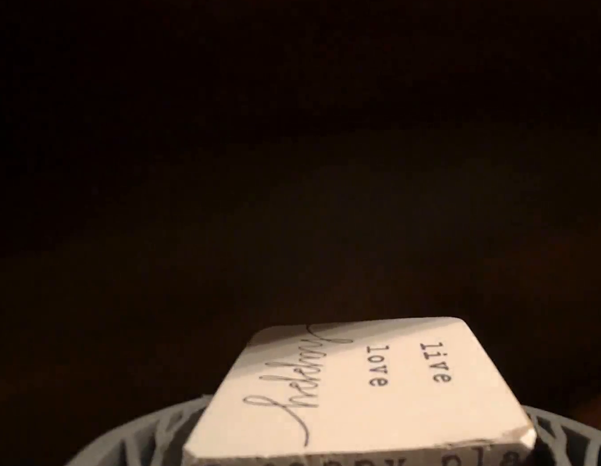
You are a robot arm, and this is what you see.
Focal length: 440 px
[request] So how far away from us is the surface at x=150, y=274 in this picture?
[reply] About 0.315 m.
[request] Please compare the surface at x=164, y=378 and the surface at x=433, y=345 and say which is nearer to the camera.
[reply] The surface at x=433, y=345.
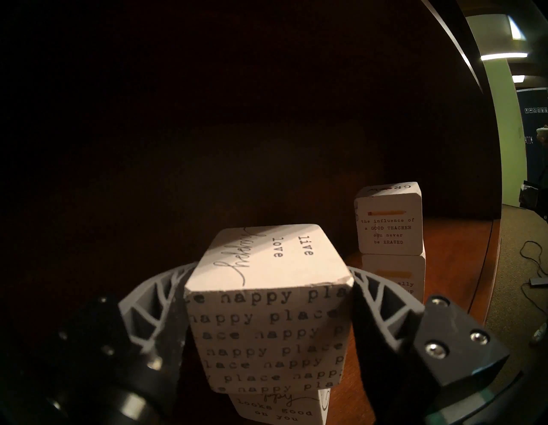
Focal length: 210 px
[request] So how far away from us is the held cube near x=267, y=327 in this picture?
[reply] About 0.086 m.
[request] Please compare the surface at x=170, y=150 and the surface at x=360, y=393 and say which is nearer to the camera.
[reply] The surface at x=360, y=393.
